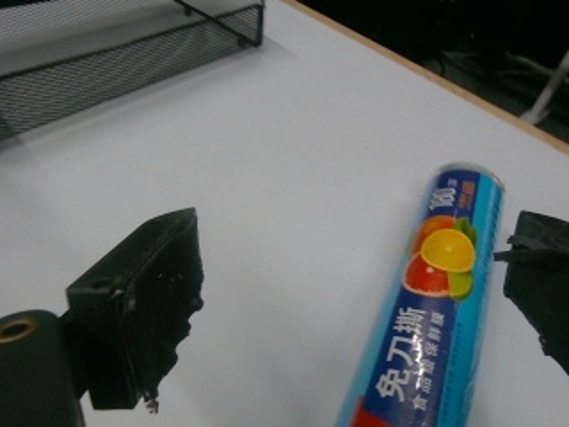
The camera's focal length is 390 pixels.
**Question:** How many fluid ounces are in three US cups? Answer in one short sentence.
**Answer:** Three US cups hold 24 US fluid ounces.

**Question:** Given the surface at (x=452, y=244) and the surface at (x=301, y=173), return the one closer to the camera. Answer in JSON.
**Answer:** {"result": "surface at (x=452, y=244)"}

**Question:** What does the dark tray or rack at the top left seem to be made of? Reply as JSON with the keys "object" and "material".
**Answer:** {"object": "dark tray or rack", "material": "metal mesh"}

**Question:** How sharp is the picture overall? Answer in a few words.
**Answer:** Slightly soft and grainy.

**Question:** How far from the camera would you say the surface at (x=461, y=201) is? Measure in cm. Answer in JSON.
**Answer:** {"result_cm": 25.3}

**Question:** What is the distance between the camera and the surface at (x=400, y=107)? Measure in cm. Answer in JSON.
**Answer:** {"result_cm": 42.4}

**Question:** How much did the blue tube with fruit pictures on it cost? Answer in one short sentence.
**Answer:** I can't tell what it cost from the photo.

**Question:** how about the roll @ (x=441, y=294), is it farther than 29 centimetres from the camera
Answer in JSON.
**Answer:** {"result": false}

